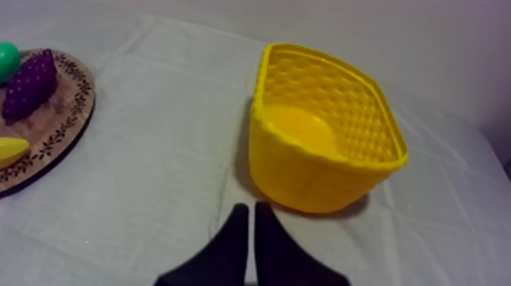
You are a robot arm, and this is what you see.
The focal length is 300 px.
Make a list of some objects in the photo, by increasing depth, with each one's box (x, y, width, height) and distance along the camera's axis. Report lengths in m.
1. purple toy grapes: [2, 49, 56, 73], 0.295 m
2. brown patterned plate: [0, 49, 95, 148], 0.302 m
3. yellow plastic basket: [249, 43, 159, 170], 0.453 m

